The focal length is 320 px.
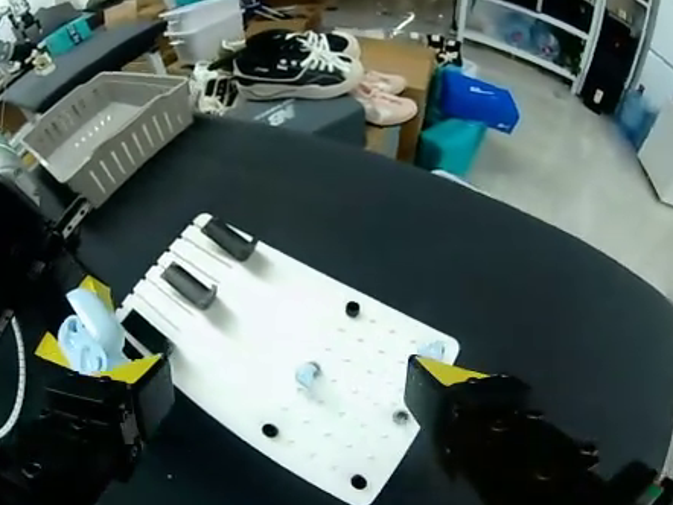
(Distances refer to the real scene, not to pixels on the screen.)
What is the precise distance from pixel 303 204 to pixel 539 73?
299.3cm

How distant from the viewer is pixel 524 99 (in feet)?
6.028

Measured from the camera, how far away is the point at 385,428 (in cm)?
22.2

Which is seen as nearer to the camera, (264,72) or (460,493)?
(460,493)

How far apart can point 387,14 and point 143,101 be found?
3176mm

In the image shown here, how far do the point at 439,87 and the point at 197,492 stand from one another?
140.2cm

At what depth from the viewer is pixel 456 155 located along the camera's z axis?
1135 millimetres

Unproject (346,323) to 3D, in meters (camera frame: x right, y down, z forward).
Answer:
(0.009, 0.060, 0.268)

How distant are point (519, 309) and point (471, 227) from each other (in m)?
0.103

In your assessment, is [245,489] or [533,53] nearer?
[245,489]

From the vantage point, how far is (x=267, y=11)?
2.015 metres

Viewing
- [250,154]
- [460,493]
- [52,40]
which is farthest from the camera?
[52,40]

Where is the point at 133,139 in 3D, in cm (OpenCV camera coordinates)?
(-27.9, -16.0, 36.2)

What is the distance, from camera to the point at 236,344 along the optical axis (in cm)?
25.7

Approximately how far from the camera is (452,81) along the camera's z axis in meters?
1.095

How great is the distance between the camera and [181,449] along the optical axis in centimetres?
21.1

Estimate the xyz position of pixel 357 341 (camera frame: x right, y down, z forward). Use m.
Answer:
(0.018, 0.074, 0.259)

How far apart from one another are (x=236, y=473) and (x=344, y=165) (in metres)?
0.347

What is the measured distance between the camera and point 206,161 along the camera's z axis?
39.5cm

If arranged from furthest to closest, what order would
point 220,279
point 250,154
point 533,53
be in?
point 533,53 → point 250,154 → point 220,279

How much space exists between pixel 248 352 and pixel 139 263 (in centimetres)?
17.1

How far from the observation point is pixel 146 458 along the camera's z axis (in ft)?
0.664

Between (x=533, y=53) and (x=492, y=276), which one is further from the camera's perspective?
(x=533, y=53)
